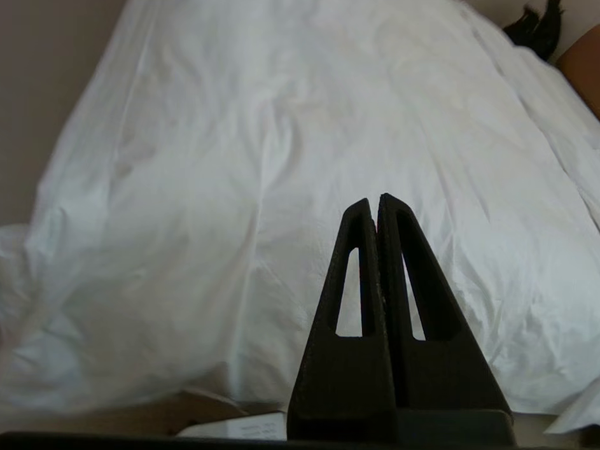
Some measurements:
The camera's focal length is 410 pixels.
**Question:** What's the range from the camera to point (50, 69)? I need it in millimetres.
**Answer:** 1228 millimetres

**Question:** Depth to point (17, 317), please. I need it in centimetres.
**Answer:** 52.0 centimetres

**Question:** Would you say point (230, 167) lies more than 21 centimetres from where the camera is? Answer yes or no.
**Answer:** yes

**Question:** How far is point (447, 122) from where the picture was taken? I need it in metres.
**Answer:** 0.901 metres

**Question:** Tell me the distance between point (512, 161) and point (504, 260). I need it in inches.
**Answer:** 16.4 inches

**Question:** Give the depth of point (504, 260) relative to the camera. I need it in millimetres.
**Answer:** 715 millimetres

